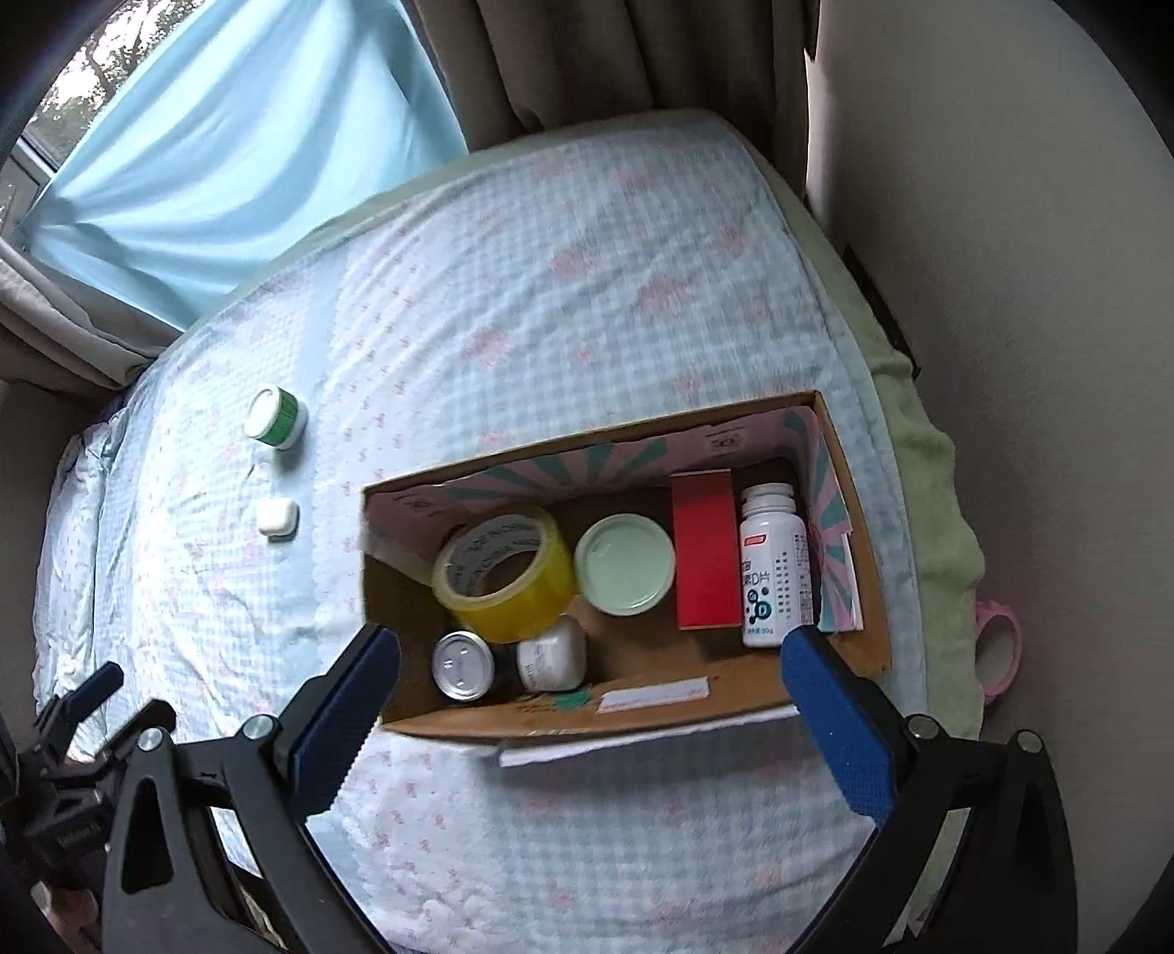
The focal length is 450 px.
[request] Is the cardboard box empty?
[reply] No, it holds several items.
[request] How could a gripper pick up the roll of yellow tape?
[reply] Pinch the ring's wall with one finger inside the hole and the other outside, then lift it straight up.
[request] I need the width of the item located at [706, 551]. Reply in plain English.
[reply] Probably around 4.2 cm.
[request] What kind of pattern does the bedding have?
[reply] It has a pale blue and white check with pinkish floral prints.
